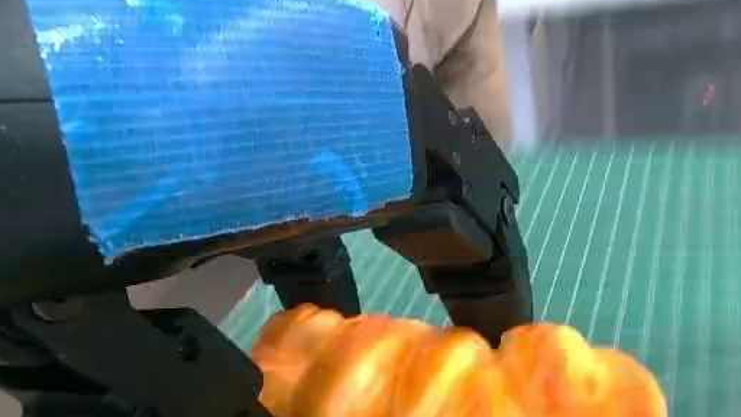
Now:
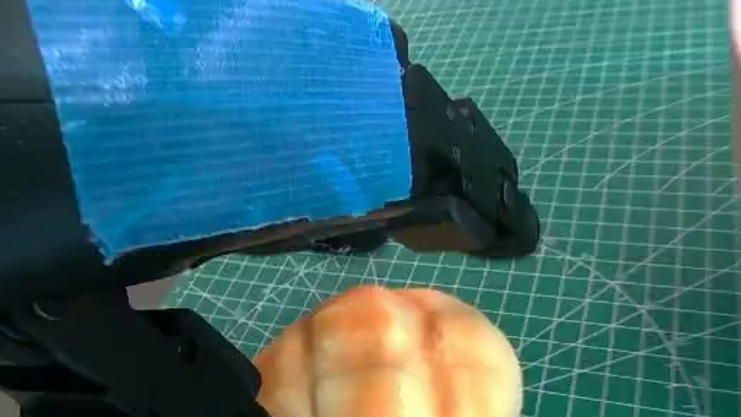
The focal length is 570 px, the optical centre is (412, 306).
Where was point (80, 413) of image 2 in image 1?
on the gripper
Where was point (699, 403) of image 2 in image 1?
out of view
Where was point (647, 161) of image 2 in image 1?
out of view
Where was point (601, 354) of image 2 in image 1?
out of view
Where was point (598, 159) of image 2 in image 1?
out of view
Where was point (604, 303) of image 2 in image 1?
out of view
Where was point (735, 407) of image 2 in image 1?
out of view
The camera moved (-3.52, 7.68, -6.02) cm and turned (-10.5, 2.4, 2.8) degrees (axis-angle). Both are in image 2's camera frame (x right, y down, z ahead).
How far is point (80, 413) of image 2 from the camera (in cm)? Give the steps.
In image 1: it moves with the camera, so can't triangulate
Estimated depth ≈ 7.4 cm
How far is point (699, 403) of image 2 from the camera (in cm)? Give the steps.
In image 1: out of view, so can't triangulate
Estimated depth ≈ 16.4 cm
